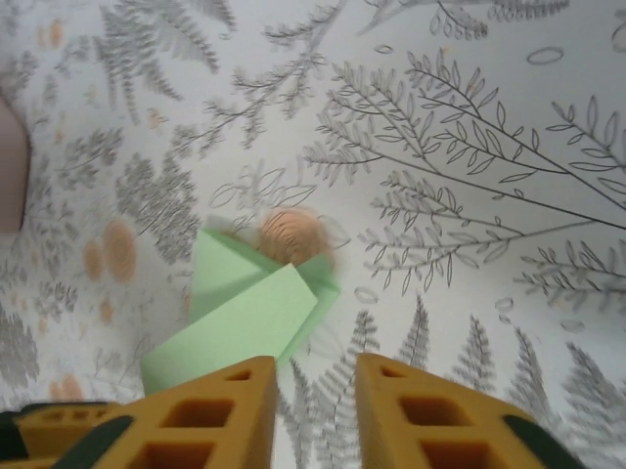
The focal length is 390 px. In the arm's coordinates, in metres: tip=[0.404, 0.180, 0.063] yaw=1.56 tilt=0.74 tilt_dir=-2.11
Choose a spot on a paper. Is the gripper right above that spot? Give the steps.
Paper: pixel (255, 307)
Spot straight below the gripper: (405, 320)
Offset right in the image ≈ -0.050 m
Offset up in the image ≈ 0.000 m
Image right, in the arm's axes = (cos(yaw), sin(yaw)) = (cos(1.56), sin(1.56)) = (0.011, 1.000)
Image up, in the arm's axes = (-sin(yaw), cos(yaw)) = (-1.000, 0.011)
Move = offset right × image right + offset up × image up = -0.050 × (0.011, 1.000) + 0.000 × (-1.000, 0.011) = (-0.001, -0.050) m
Target = tip + move = (0.404, 0.180) + (-0.001, -0.050) = (0.403, 0.130) m
Length of the move = √((-0.001)² + (-0.050)²) = 0.050 m
Lined up (within 0.02 m)? 0.050 ≥ 0.02, so no
